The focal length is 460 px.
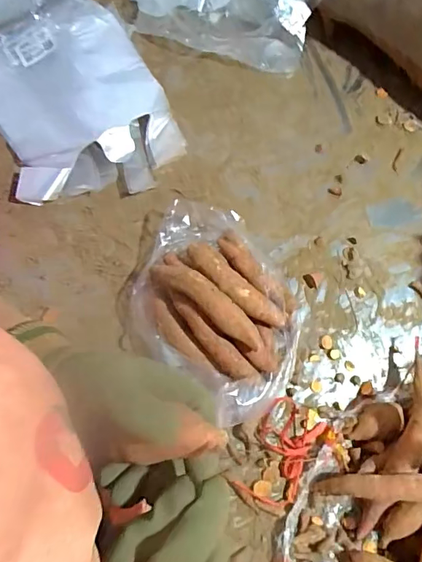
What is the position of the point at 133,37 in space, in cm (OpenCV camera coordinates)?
(-12.6, -40.0, 74.3)

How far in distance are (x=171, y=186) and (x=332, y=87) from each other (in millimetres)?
328

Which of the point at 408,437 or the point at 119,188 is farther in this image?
the point at 119,188

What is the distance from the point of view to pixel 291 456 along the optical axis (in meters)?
0.545

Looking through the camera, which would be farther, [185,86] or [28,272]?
[185,86]

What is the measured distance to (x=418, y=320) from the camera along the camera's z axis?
616mm

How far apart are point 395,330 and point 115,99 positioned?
0.511m

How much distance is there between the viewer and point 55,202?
649 mm

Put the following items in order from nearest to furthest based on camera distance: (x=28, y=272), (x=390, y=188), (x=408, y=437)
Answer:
1. (x=408, y=437)
2. (x=28, y=272)
3. (x=390, y=188)

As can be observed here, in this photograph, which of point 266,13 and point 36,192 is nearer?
point 36,192

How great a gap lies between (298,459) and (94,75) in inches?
23.22

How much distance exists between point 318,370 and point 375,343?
0.286 ft

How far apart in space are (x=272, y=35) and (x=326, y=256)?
40.3 centimetres

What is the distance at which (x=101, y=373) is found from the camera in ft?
1.144

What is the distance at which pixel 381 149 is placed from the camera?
699 millimetres

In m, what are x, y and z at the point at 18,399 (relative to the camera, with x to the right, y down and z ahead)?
(-0.114, 0.070, 0.279)

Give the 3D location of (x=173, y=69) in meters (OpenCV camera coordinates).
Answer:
(-0.061, -0.348, 0.745)

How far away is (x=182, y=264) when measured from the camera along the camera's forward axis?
57.6 centimetres

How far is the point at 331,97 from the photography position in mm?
737

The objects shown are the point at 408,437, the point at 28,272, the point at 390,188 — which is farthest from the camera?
the point at 390,188

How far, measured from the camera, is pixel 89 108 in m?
0.653

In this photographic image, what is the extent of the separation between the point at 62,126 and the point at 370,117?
0.476 meters

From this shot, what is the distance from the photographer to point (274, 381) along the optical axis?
0.504 metres
